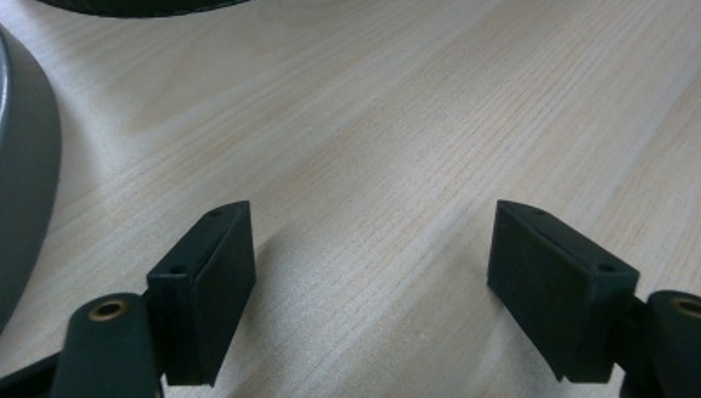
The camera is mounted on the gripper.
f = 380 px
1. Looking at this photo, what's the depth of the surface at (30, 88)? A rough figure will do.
about 12 centimeters
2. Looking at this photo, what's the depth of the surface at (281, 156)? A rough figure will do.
about 13 centimeters
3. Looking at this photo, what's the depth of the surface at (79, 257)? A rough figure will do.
about 11 centimeters
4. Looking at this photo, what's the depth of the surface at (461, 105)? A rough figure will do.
about 14 centimeters
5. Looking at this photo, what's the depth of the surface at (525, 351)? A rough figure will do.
about 10 centimeters
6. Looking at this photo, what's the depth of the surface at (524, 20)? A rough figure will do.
about 17 centimeters
